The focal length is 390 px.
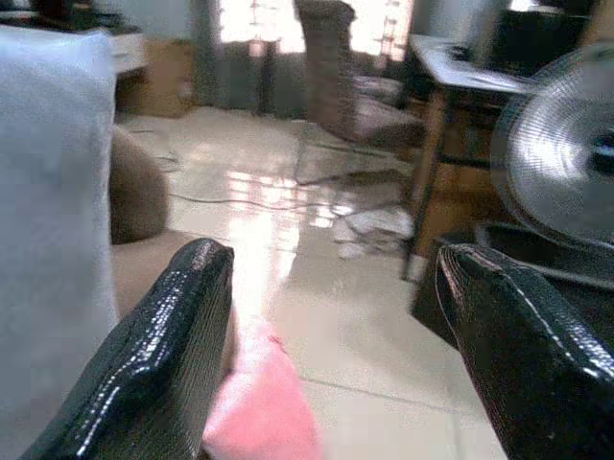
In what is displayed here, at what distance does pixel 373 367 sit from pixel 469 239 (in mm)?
404

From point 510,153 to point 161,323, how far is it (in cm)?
95.6

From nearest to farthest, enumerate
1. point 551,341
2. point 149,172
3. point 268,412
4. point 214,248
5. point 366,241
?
1. point 551,341
2. point 214,248
3. point 268,412
4. point 149,172
5. point 366,241

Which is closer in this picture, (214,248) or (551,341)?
(551,341)

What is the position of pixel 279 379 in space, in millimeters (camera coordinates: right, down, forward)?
(-45, 250, 632)

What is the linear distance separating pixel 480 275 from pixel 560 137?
921 mm

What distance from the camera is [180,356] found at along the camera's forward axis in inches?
2.40

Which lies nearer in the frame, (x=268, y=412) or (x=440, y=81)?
(x=268, y=412)

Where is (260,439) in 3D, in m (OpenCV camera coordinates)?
(-0.066, 0.305, 0.554)

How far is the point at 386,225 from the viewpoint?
137.4 cm

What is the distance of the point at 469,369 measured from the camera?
8.6 cm

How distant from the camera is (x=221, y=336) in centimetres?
8.7

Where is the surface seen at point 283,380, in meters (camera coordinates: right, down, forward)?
(-0.039, 0.255, 0.637)

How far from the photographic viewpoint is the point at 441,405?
89.7 centimetres

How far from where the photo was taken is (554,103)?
82.7 centimetres

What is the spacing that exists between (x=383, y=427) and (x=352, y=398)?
9.0 cm

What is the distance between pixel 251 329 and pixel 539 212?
678mm

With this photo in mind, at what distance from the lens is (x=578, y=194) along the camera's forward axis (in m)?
0.827

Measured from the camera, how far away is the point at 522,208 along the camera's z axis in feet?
2.890

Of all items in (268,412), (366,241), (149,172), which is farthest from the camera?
(366,241)

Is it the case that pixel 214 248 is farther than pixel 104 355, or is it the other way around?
pixel 214 248

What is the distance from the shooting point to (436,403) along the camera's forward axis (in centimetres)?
90.1

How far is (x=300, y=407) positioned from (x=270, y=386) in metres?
0.091
